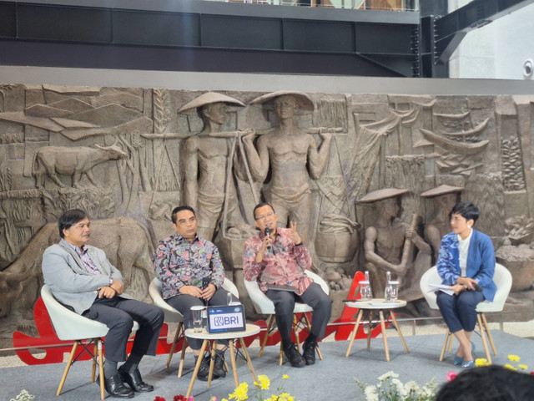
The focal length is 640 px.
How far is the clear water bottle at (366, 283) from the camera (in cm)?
494.1
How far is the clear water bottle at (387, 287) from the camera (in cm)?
476.6
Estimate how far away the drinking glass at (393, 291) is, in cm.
477.3
